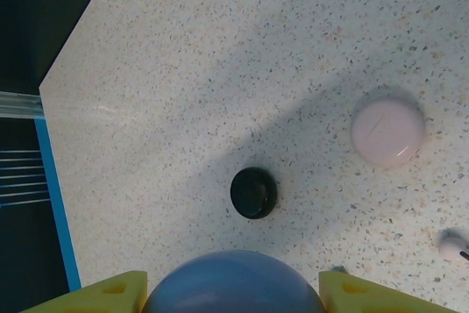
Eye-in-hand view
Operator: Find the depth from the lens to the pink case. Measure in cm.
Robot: The depth is 23.4cm.
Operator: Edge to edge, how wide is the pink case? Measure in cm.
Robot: It measures about 4.7cm.
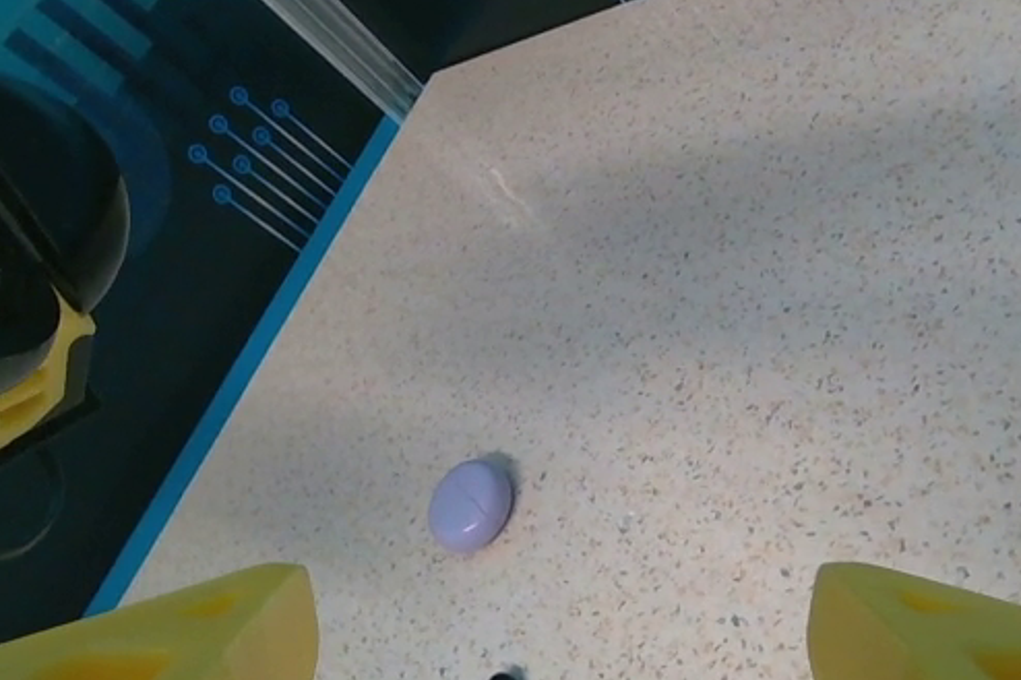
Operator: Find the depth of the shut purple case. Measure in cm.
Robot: The depth is 41.2cm.
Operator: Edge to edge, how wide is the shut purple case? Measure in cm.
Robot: It measures about 4.8cm.
